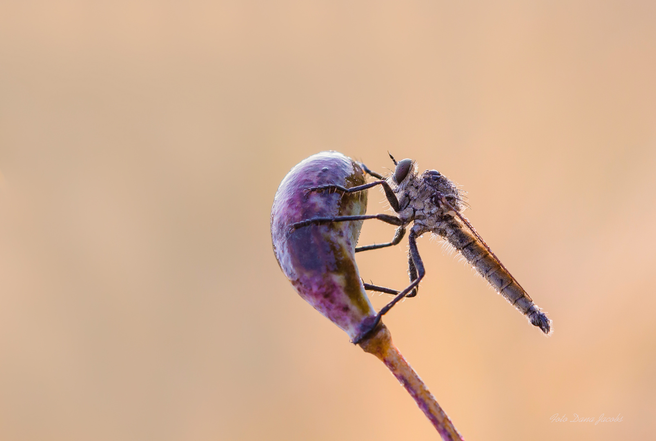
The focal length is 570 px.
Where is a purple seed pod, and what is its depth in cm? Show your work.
Pixel: (323, 242)
Edges: (309, 158), (351, 339)
Apparent size = sqrt((351 - 309)^2 + (339 - 158)^2) = 186 px
True size ≈ 1.5 cm
Distance from the camera = focal length * true size / apparent size = 570 * 1.5 / 186 = 4.6 cm
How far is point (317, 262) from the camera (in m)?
0.045
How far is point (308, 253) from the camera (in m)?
0.045
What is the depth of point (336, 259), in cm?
4.6
